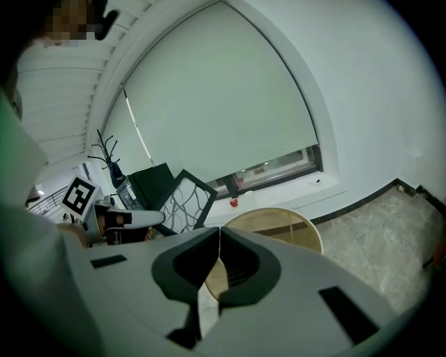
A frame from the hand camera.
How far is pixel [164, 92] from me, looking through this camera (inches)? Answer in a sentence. The camera sees pixel [164, 92] at a depth of 33 inches.
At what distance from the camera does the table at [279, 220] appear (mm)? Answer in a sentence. From the viewpoint of this photo, the table at [279, 220] is 634 millimeters away.
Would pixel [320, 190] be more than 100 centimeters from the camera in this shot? no
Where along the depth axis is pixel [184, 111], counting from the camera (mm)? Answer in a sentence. Pixel [184, 111] sits 873 millimeters from the camera.
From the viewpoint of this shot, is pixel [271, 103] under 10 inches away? no
